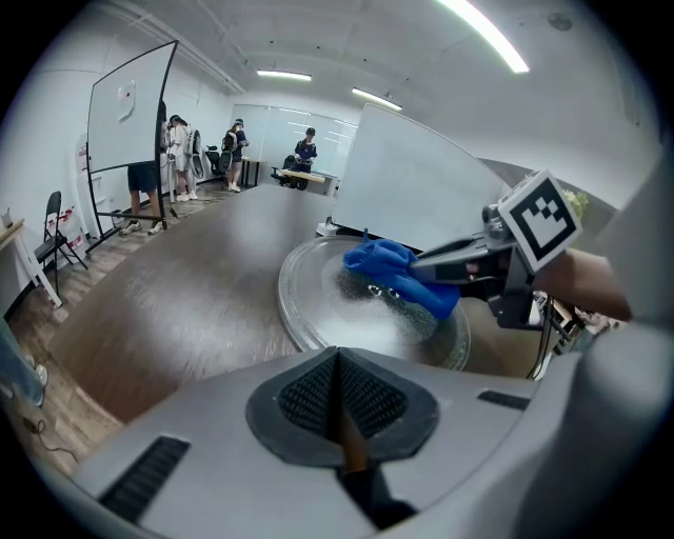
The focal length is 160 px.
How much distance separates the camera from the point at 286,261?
189 mm

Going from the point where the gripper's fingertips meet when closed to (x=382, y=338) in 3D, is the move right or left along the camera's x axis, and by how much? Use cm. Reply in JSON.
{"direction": "right", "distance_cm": 3.9}

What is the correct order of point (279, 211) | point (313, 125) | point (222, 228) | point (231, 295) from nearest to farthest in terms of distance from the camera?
point (231, 295) → point (222, 228) → point (279, 211) → point (313, 125)

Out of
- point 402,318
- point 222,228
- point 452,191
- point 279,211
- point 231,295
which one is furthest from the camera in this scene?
point 279,211

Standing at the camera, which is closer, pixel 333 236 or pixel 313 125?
pixel 333 236

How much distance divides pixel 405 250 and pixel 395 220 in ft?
0.48

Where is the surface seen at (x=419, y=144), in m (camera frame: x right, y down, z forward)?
(0.157, -0.233, 0.233)

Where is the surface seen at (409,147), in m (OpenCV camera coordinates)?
(0.137, -0.226, 0.239)

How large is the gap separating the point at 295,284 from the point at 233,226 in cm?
19.1

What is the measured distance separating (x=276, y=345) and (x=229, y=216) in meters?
0.30

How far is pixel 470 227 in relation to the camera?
31.3cm

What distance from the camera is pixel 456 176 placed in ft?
0.84

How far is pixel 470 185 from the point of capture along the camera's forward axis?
10.29 inches

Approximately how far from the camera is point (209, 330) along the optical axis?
0.347ft

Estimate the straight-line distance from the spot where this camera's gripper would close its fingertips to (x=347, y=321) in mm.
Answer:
40

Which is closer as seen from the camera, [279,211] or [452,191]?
[452,191]

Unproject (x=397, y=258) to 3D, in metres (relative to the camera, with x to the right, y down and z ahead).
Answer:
(0.076, -0.013, 0.189)

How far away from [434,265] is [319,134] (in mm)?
5139

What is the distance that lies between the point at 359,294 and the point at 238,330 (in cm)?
13.2

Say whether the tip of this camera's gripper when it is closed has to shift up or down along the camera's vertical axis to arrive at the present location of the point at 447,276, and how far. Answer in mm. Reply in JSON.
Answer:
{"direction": "up", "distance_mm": 45}

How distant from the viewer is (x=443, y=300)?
0.547 feet

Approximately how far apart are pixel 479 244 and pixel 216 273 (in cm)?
29.5

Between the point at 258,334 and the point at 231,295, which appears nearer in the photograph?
the point at 258,334

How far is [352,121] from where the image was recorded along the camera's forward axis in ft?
11.57

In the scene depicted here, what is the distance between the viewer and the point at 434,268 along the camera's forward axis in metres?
0.16

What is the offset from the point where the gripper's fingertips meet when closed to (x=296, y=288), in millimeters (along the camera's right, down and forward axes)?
(-49, -32, 54)

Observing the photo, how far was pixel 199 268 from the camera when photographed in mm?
154
